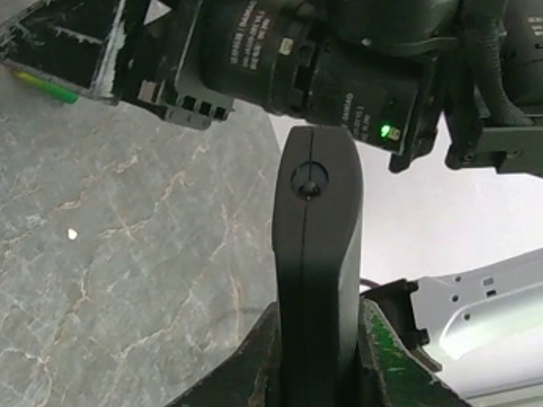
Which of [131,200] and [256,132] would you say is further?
[256,132]

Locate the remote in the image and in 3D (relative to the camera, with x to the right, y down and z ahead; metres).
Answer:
[317,216], at (0.007, 0.002, 0.094)

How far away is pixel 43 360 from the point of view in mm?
309

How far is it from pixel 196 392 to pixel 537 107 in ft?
0.738

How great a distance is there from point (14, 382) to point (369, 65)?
0.705 ft

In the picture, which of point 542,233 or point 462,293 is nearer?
point 462,293

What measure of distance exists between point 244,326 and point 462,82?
0.331m

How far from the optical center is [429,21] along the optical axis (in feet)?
0.775

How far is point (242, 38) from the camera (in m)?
0.281

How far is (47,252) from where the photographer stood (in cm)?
33.7

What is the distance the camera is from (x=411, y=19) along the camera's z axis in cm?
23.4

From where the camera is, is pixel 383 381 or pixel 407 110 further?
pixel 407 110

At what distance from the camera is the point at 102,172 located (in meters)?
0.407

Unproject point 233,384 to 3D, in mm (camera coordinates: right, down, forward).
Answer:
(-6, 28, 94)

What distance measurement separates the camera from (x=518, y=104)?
263 mm

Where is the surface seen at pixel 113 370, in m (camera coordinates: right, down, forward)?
(-0.090, 0.095, 0.357)

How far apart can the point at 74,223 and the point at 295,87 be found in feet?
0.535

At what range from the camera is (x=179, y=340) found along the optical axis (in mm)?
433
